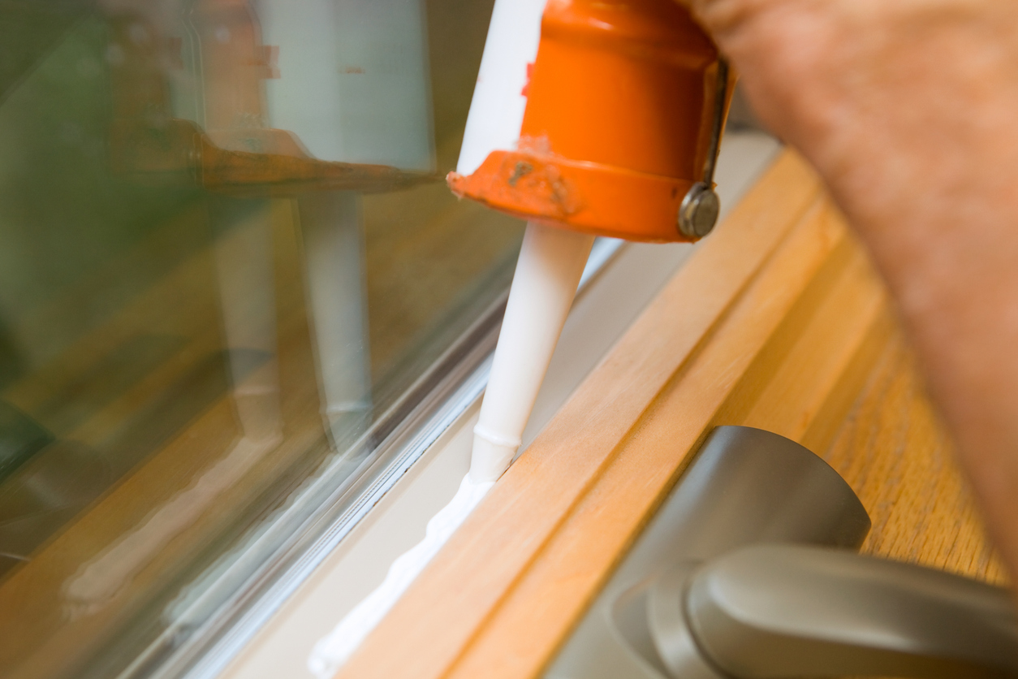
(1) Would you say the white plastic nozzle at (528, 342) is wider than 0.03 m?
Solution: No
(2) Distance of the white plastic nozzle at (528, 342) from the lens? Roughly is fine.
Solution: 28 cm
